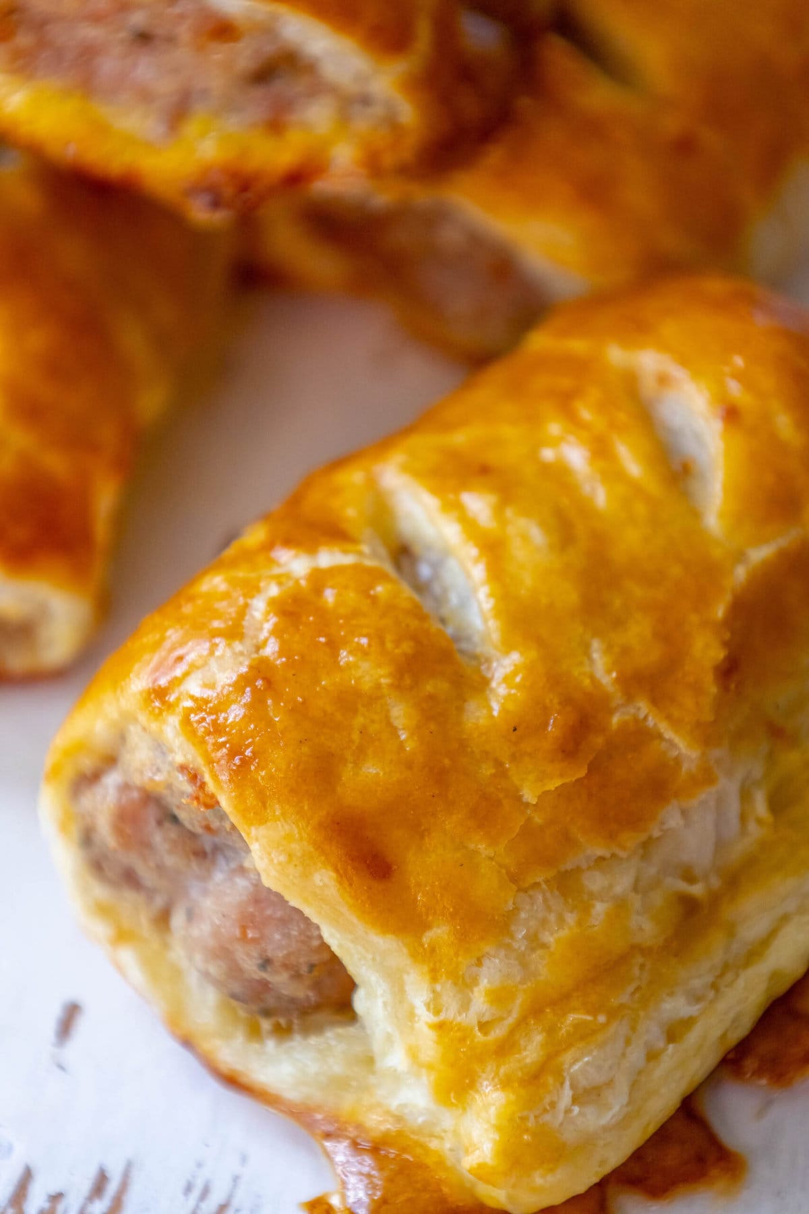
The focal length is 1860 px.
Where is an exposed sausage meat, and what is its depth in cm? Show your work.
Pixel: (207, 895)
Edge pixels: (84, 778), (336, 1009)
Apparent size = sqrt((336 - 84)^2 + (1009 - 778)^2) = 342 px
Physical size ≈ 2.9 cm
Depth = focal length * physical size / apparent size = 1860 * 2.9 / 342 = 15.8 cm
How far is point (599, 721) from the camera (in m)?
0.152
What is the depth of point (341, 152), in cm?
18.6
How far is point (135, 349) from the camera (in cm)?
20.4
